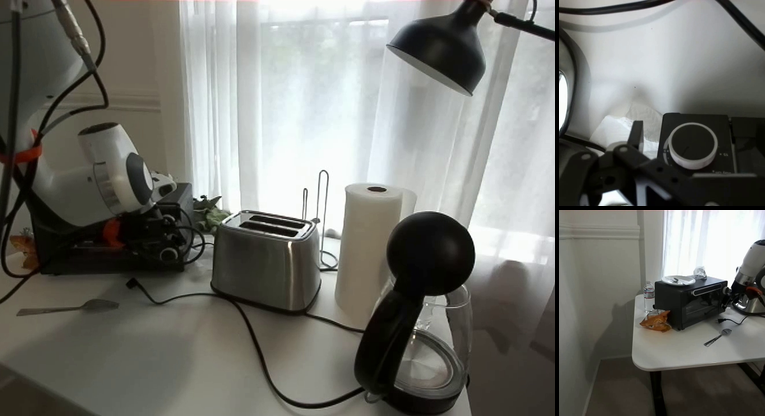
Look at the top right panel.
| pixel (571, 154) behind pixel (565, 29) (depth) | 3.8 in |
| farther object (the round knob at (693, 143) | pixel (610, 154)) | the round knob at (693, 143) |
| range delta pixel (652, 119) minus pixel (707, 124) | 1.7 in |
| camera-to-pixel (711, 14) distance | 7.2 in |
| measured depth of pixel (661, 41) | 8.1 in |
